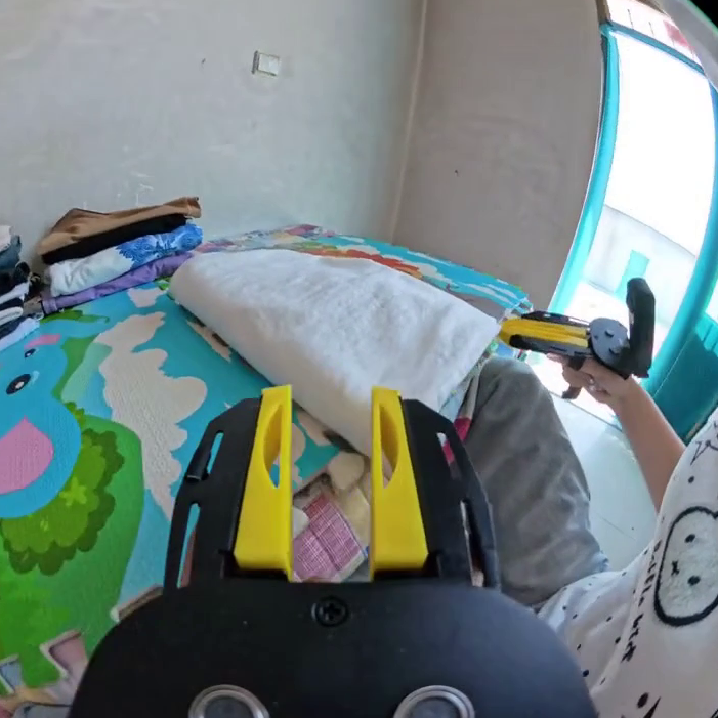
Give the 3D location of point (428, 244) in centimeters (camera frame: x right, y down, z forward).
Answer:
(50.6, -83.0, 198.2)

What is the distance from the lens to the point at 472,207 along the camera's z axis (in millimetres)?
1683

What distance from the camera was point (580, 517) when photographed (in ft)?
1.053

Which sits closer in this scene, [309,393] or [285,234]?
[309,393]

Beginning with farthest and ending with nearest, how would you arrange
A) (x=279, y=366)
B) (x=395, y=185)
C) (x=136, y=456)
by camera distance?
(x=395, y=185), (x=279, y=366), (x=136, y=456)

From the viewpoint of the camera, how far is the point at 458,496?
0.073 metres

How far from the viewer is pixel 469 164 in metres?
1.571

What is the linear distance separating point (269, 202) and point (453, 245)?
1.244 meters

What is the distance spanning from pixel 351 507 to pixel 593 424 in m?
2.125

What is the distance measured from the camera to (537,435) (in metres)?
0.382

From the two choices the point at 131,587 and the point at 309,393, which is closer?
the point at 131,587

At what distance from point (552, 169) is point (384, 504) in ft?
6.621

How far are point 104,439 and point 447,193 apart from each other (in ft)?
6.995

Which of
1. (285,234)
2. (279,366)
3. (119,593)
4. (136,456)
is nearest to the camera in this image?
(119,593)

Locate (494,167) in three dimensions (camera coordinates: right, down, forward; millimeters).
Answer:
(854, -1202, 1486)

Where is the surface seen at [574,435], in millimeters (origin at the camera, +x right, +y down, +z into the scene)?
(1330, 437, 1453)

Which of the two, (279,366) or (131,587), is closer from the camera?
(131,587)

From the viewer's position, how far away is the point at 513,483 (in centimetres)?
37.1

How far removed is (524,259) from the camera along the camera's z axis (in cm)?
160.5

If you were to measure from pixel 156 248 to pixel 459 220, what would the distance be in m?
1.799

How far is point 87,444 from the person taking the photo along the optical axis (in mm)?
220

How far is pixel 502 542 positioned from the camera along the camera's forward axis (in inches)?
13.63

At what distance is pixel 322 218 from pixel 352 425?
1541mm
